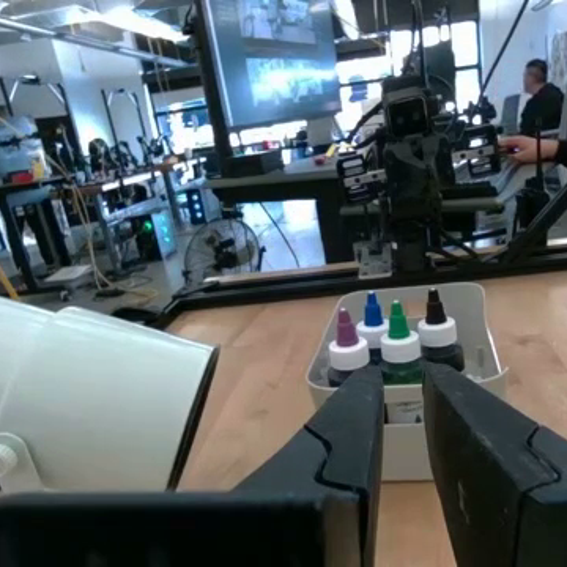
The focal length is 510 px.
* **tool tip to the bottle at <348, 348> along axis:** 9 inches
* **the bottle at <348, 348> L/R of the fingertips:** left
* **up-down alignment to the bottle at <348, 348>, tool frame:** down 4 inches
